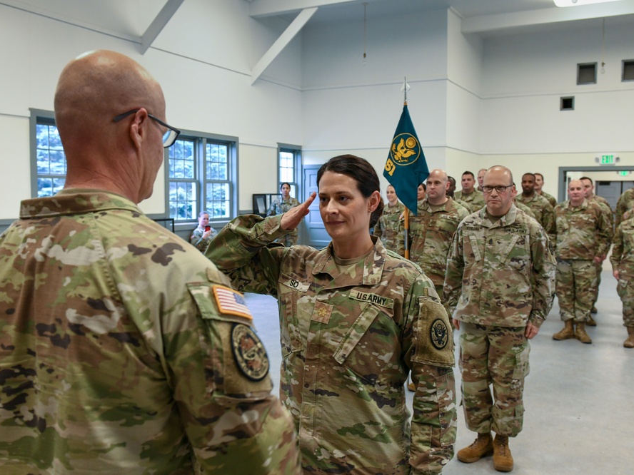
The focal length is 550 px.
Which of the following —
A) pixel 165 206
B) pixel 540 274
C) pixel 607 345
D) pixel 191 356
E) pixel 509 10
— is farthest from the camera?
pixel 509 10

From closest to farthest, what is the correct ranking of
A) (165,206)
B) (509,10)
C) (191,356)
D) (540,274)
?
(191,356), (540,274), (165,206), (509,10)

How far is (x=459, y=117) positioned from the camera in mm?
11659

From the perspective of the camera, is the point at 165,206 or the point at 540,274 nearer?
the point at 540,274

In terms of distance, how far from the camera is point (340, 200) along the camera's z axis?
1.83m

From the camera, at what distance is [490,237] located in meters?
3.42

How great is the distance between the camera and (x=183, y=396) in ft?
2.86

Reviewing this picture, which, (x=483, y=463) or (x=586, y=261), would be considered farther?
(x=586, y=261)

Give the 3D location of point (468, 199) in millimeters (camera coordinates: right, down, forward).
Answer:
(2132, -540, 7888)

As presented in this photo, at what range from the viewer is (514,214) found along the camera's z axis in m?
3.37

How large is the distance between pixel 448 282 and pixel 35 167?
551 cm

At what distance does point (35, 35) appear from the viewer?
6757 millimetres

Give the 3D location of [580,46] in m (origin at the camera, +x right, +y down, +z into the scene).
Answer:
(5.65, -4.12, 12.06)

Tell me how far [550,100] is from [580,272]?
7.04m

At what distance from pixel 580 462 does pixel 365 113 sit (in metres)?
9.47

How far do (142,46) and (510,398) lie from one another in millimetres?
7240

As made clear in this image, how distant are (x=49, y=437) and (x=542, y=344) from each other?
5.92m

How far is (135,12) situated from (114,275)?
829 centimetres

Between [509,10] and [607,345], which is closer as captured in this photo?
[607,345]

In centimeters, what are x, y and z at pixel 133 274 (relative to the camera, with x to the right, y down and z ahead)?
(-29, 6, 87)

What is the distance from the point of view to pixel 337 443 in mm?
1690

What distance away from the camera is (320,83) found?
40.4 ft

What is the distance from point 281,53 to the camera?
11681mm
